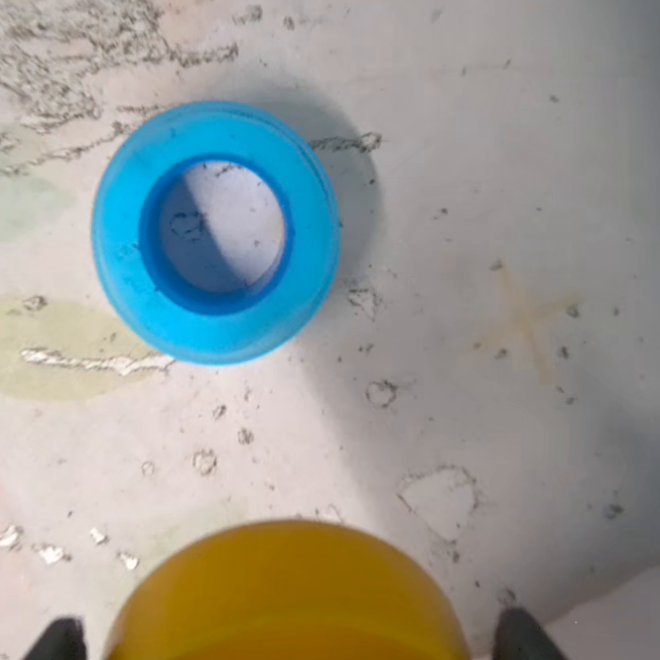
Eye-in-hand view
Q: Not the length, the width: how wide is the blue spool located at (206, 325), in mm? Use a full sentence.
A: The blue spool located at (206, 325) is roughly 53 millimeters across.
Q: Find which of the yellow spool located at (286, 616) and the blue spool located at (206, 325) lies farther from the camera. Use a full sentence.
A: Of the yellow spool located at (286, 616) and the blue spool located at (206, 325), the more remote from the camera is the blue spool.
